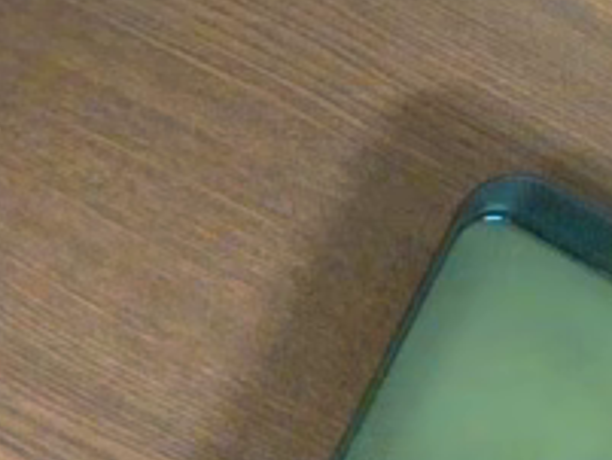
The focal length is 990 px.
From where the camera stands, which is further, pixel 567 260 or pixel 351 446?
pixel 567 260

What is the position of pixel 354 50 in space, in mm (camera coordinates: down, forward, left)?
(-74, 410, -21)

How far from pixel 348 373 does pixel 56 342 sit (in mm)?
109

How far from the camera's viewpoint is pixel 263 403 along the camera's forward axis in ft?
1.225

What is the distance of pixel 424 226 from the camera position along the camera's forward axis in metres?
0.395

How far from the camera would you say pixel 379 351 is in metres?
0.382

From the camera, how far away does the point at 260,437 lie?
0.370m

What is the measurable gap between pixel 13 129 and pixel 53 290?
2.56 inches

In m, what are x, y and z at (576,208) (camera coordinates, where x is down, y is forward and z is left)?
(-0.008, 0.370, -0.104)

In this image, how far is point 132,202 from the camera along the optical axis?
0.387 metres

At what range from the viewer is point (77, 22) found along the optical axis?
403 mm

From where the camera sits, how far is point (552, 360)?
38.1cm

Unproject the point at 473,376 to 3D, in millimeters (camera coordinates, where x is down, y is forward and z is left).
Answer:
(56, 377, -65)

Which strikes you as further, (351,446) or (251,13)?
(251,13)

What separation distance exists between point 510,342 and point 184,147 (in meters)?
0.148

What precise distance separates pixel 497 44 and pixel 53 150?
0.186 m

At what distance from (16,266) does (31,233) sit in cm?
1.4

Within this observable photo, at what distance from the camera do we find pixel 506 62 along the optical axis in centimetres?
41.4

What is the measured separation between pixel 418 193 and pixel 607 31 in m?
0.114

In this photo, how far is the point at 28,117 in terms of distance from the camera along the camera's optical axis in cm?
39.2
